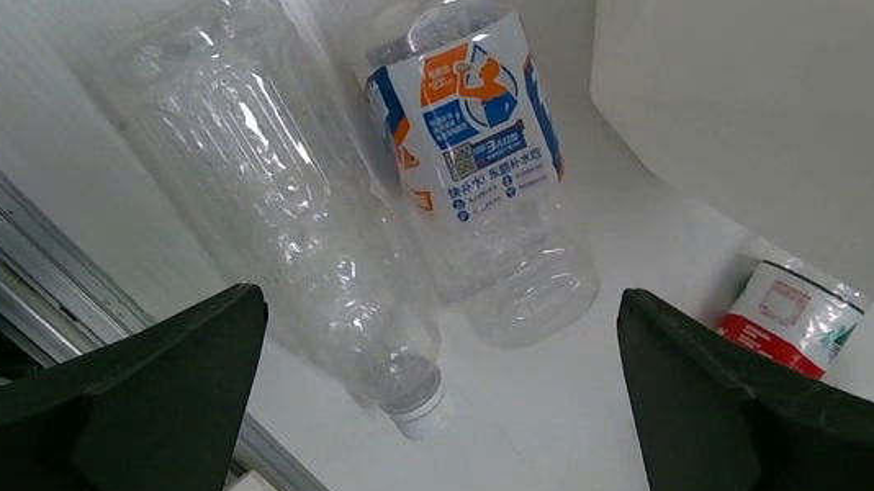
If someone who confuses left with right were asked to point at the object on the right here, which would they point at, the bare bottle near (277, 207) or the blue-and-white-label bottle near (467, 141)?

the bare bottle

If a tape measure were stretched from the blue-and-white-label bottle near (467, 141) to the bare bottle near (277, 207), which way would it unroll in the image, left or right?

left

